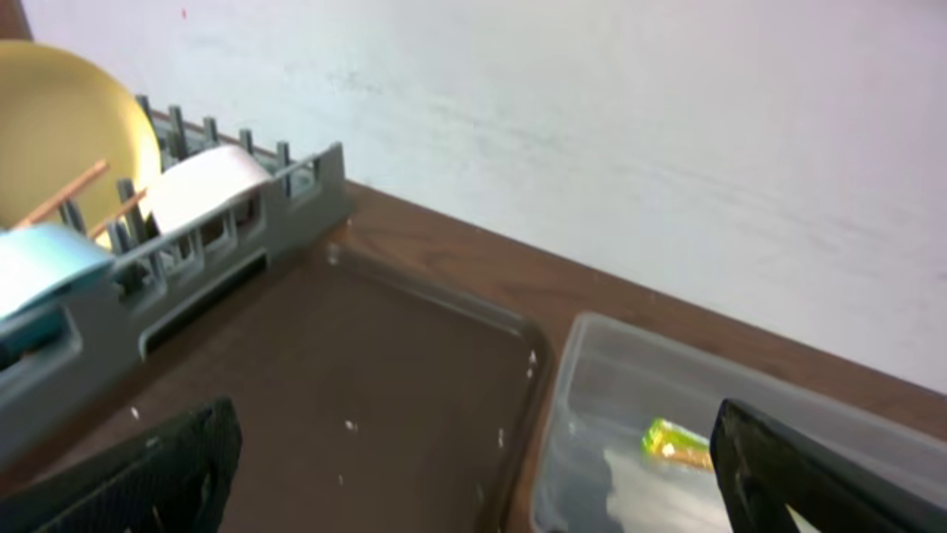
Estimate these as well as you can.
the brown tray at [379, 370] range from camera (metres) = 0.424
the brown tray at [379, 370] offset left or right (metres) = left by 0.081
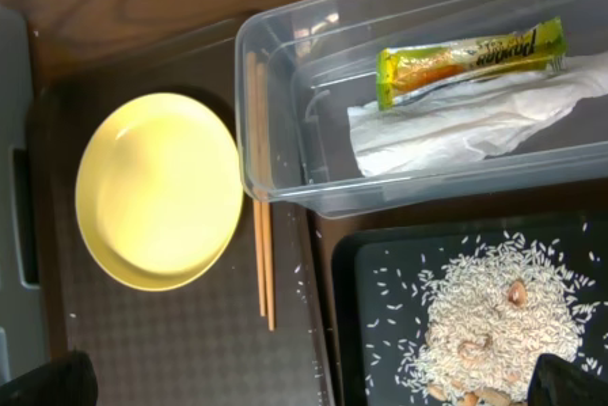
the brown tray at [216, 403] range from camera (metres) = 0.404
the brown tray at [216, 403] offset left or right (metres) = left by 0.085
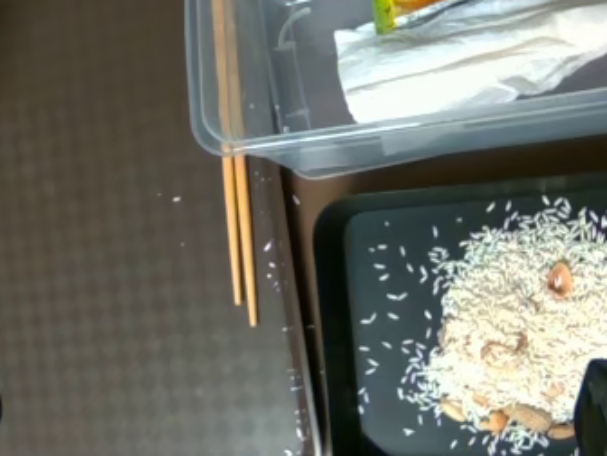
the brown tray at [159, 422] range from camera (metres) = 0.405
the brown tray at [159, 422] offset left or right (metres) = left by 0.085
